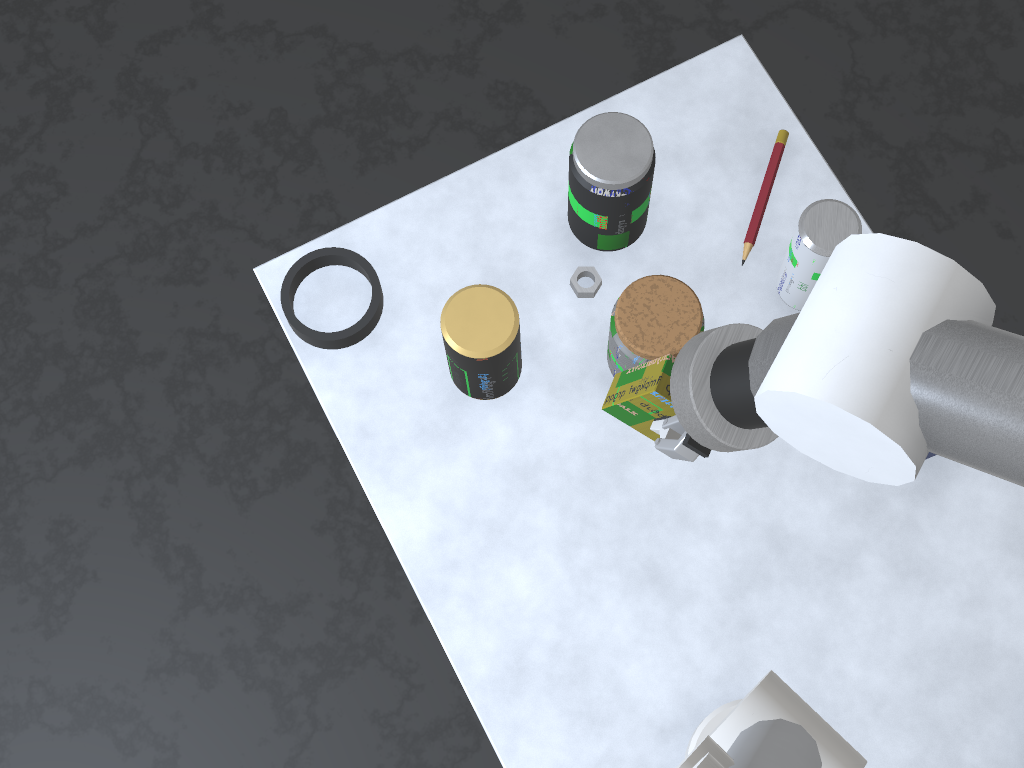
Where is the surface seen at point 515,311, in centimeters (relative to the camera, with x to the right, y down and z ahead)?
(0.3, -6.0, 121.1)

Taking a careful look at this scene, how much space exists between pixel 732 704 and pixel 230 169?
150.9 centimetres

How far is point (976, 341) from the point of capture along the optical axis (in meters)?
0.758

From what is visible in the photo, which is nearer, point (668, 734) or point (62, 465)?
point (668, 734)

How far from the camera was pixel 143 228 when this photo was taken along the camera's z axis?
2.376m

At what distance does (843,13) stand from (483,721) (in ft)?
5.419

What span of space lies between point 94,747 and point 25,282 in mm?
754

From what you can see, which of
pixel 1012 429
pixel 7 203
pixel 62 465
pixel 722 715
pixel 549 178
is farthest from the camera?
pixel 7 203

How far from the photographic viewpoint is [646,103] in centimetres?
140.4

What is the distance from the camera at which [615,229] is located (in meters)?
1.303

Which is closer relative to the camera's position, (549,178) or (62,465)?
(549,178)

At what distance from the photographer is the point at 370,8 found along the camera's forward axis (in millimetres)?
2496

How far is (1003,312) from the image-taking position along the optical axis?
2.292 m

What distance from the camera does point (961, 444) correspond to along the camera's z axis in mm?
757

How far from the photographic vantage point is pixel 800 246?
1.225 m

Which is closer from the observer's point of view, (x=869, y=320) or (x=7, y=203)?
(x=869, y=320)

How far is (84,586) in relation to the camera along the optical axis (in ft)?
7.191

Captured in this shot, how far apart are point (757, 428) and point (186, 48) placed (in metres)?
1.808

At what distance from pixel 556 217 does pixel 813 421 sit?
615mm

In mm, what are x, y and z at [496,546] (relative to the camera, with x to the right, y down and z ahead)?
(-14, 142, 1271)

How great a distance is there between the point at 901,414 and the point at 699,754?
24.1cm

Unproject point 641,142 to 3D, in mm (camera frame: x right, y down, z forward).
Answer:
(110, -205, 1232)

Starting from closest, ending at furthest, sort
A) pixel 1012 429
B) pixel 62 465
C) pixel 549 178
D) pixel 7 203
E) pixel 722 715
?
pixel 1012 429 < pixel 722 715 < pixel 549 178 < pixel 62 465 < pixel 7 203
